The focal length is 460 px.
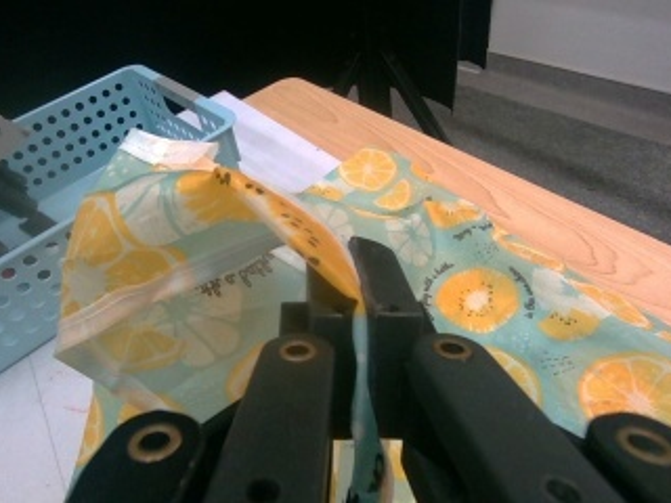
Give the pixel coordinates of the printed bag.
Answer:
(175, 273)

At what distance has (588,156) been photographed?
4.337 feet

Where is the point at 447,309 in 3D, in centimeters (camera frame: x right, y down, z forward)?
(6.9, 3.6, 28.9)

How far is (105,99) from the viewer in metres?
0.447

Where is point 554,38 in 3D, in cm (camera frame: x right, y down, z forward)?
(70.4, -68.7, 151.2)

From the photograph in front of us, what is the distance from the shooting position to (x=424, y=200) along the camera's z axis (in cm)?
35.1

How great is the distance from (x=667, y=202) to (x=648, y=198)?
39 millimetres

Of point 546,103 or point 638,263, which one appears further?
point 546,103

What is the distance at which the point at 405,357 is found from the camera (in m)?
0.078

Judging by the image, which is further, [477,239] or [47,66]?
[47,66]

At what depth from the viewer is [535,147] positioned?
1385mm

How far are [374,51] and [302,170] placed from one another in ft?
3.571

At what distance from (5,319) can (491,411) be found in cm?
33.1

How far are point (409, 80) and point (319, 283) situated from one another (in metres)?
1.397

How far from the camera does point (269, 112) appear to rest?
53.7 centimetres

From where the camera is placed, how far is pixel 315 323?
0.266ft

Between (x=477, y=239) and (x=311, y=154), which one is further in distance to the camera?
(x=311, y=154)

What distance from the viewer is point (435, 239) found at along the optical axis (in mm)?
321
